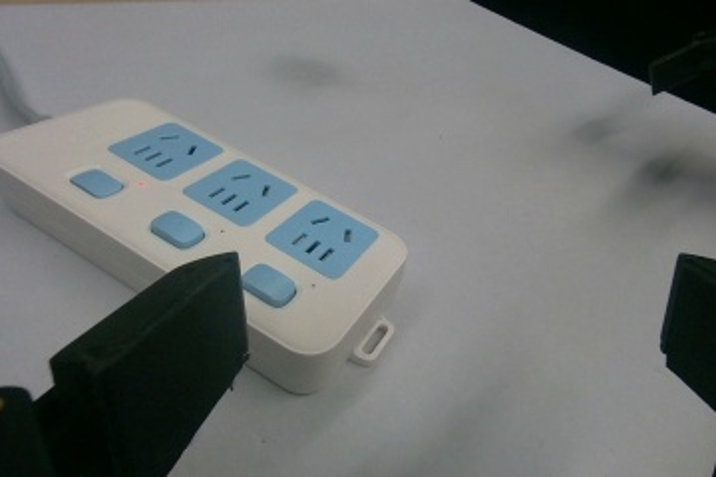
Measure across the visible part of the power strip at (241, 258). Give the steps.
Actual span ≈ 17.8 cm
Edges: (7, 132), (390, 338)
Span in the image = sqrt((390 - 7)^2 + (338 - 132)^2) = 435 px
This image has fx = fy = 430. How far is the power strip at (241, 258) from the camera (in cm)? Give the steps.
Distance = focal length * actual span / span in the image = 430 * 17.8 / 435 = 17.6 cm
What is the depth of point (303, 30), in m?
0.398
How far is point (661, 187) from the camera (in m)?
0.341
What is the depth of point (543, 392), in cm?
18.0
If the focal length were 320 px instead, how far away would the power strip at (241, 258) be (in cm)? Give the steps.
Distance = focal length * actual span / span in the image = 320 * 17.8 / 435 = 13.1 cm
